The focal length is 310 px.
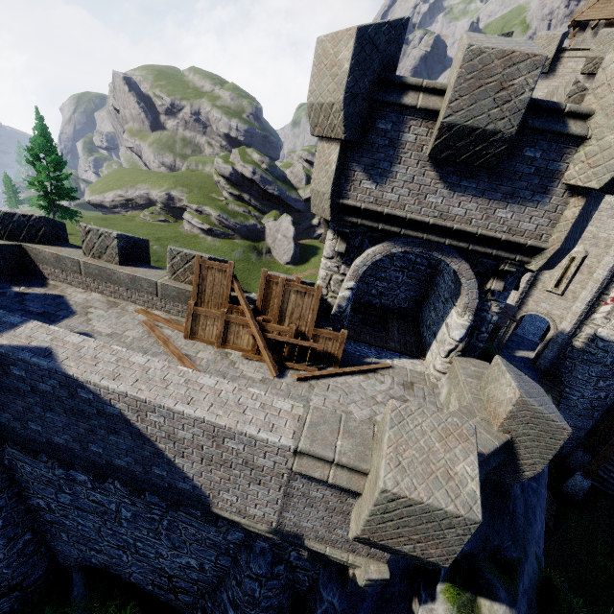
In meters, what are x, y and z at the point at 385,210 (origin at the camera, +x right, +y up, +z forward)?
(1.81, 2.24, 7.12)

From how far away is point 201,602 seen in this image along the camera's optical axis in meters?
9.25

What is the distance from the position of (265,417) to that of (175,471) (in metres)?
2.38

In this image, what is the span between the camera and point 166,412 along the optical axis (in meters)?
5.40

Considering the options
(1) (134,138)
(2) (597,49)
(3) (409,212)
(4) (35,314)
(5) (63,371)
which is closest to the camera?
(5) (63,371)

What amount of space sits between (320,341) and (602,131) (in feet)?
23.6

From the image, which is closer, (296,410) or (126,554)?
(296,410)

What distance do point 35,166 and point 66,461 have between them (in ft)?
127

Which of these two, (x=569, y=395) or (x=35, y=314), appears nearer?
(x=35, y=314)

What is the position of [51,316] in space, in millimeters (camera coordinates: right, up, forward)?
(-7105, -253, 8531)

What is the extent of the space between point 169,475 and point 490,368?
7.27 meters

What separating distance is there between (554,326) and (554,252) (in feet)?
48.7

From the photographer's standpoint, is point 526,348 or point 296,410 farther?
point 526,348

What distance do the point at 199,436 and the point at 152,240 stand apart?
2072 inches

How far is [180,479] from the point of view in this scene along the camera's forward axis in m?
6.15

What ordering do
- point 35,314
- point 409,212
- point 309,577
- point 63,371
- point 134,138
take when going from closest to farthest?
point 63,371 < point 409,212 < point 309,577 < point 35,314 < point 134,138

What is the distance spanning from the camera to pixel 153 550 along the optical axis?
28.8 ft

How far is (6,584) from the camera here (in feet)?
30.7

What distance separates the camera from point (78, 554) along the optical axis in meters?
10.1

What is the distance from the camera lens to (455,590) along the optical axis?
22.2 ft

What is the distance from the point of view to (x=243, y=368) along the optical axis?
803cm

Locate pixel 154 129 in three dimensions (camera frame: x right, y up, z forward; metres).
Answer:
(-37.86, 44.07, 76.44)

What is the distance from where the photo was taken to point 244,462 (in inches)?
216
